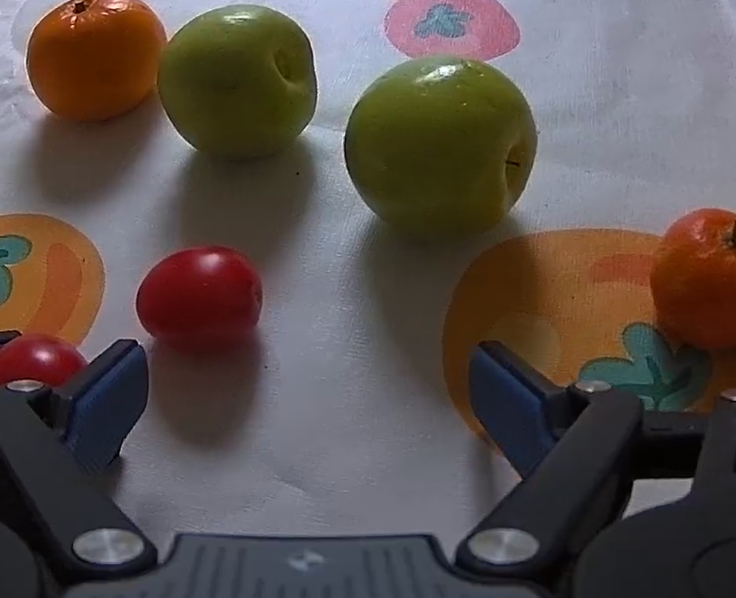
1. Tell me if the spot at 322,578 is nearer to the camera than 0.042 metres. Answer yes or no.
No
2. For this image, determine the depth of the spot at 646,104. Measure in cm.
23.3
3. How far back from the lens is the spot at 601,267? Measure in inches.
7.6
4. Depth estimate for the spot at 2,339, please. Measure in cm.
16.7
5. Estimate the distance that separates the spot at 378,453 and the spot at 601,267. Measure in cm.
8.6
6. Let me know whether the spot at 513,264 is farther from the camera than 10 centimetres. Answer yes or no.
Yes
